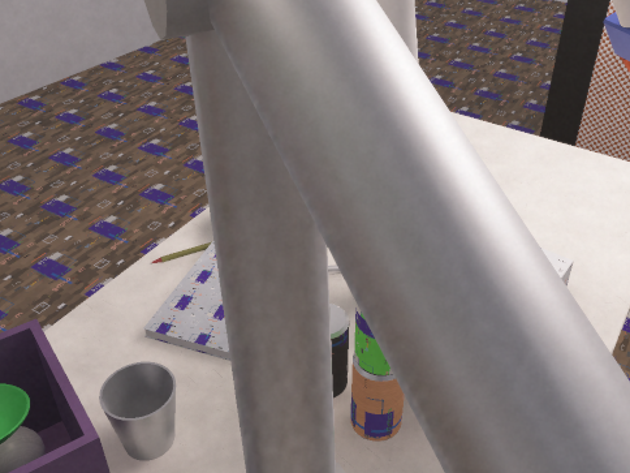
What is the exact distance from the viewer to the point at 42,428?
0.918 metres

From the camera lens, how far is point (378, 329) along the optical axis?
274mm

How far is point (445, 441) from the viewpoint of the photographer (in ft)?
0.816

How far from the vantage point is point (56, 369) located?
0.778 metres

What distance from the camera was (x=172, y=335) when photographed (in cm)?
102.7

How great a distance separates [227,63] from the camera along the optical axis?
38.0 cm

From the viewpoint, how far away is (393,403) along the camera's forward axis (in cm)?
85.6

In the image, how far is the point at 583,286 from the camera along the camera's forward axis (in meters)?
1.124

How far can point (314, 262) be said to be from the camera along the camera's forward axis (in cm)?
46.5
